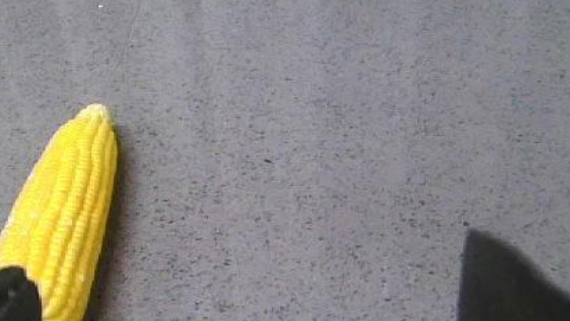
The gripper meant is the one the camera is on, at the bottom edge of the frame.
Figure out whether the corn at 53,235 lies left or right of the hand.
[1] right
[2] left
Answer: [2]
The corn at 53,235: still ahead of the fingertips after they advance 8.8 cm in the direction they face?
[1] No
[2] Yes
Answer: [2]
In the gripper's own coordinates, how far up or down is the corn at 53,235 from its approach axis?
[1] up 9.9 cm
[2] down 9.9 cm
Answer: [2]
